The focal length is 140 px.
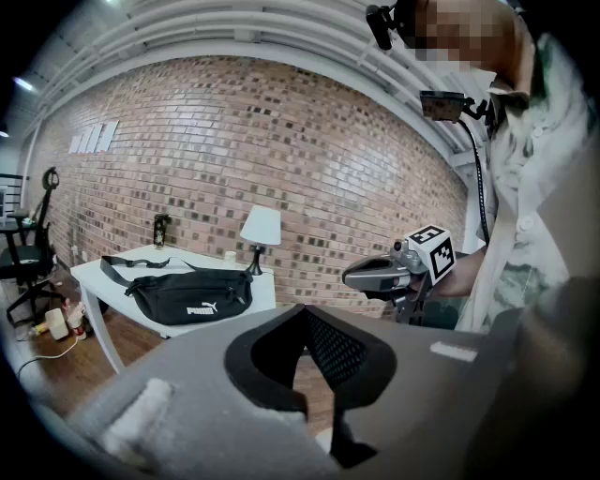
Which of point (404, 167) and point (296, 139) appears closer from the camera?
point (296, 139)

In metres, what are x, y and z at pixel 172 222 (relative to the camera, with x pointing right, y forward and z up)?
(-0.816, 0.707, 0.091)

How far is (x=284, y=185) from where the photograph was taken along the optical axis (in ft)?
2.754

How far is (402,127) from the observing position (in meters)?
0.997

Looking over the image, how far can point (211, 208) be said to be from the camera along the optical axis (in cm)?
75.9

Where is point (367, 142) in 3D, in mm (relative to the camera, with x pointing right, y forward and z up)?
(513, 931, 747)

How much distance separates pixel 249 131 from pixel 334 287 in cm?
121.2

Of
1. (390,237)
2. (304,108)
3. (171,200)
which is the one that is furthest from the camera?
(390,237)

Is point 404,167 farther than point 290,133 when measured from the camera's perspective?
Yes

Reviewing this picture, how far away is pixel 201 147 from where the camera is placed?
0.690 metres

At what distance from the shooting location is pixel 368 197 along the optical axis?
0.983 metres

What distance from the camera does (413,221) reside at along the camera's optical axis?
3.695ft

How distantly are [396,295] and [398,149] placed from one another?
1.394m

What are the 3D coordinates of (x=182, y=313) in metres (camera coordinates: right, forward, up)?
(-0.302, 0.269, -0.194)

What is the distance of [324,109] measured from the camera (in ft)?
2.718

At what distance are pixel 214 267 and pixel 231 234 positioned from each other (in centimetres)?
22.5

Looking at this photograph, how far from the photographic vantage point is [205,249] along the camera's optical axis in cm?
77.7

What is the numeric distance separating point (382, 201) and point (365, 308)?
3.011 ft

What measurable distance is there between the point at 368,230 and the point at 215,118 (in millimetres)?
1340

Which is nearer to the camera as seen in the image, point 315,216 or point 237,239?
point 237,239

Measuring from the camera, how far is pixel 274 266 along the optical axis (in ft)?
2.899

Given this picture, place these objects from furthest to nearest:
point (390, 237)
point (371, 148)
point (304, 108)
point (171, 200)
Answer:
point (390, 237)
point (371, 148)
point (304, 108)
point (171, 200)

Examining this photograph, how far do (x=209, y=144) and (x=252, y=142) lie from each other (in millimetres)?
278
